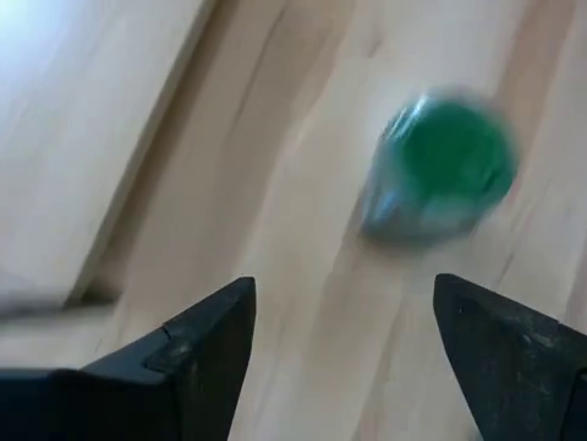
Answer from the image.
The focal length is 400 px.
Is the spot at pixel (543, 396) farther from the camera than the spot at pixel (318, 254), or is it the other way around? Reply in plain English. The spot at pixel (318, 254) is further.
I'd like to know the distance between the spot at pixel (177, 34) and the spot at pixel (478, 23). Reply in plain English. Somewhere around 187mm.
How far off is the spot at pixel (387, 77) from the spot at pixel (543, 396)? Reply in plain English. Best guess: 222mm.
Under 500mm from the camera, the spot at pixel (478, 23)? yep
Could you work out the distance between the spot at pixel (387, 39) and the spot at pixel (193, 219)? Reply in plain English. It comes to 168mm.
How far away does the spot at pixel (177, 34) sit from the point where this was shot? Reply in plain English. Approximately 216mm.
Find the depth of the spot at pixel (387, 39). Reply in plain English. It's roughly 254mm from the lens.
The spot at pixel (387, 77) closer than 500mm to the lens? yep
